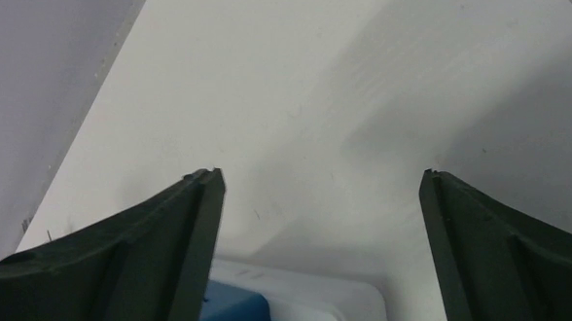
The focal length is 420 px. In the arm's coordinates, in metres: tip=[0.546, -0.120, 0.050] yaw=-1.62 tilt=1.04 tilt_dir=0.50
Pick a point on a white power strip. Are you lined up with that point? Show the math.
White power strip: pixel (328, 315)
Spot straight below the gripper: (382, 166)
Error right in the picture ≈ -0.003 m
Error up in the picture ≈ -0.055 m
Picture right, in the arm's axes = (cos(yaw), sin(yaw)) = (cos(-1.62), sin(-1.62)) = (-0.049, -0.999)
Picture up, in the arm's axes = (-sin(yaw), cos(yaw)) = (0.999, -0.049)
Move = error right · picture right + error up · picture up = -0.003 · (-0.049, -0.999) + (-0.055) · (0.999, -0.049) = (-0.055, 0.006) m
Target = tip + move = (0.546, -0.120) + (-0.055, 0.006) = (0.491, -0.114) m
Length of the move = √((-0.055)² + 0.006²) = 0.055 m
Lined up (within 0.02 m)? 0.055 ≥ 0.02, so no
